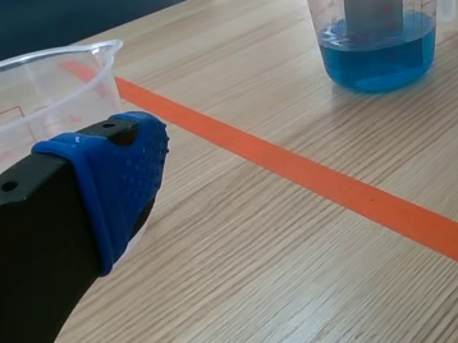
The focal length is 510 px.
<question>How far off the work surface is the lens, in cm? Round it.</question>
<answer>15 centimeters.</answer>
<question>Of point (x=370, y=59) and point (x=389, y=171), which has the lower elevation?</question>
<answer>Point (x=389, y=171).</answer>
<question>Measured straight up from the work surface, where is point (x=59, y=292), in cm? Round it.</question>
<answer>9 centimeters.</answer>
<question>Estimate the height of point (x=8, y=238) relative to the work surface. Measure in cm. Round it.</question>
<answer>11 centimeters.</answer>
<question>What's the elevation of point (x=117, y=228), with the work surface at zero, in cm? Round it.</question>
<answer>9 centimeters.</answer>
